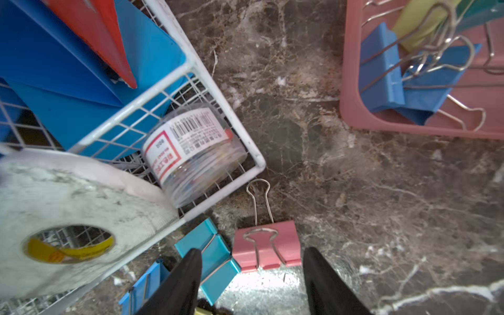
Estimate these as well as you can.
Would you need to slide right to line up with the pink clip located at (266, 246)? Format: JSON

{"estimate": true}

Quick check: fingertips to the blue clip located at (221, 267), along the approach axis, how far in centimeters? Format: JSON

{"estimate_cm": 2.9}

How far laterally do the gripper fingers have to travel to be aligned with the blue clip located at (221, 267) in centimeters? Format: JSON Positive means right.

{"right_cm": -2.4}

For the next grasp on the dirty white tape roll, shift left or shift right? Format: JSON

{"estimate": "left"}

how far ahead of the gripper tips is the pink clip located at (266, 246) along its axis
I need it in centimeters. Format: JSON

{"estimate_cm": 2.9}

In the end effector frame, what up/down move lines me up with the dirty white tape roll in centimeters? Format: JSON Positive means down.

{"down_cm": -3.8}

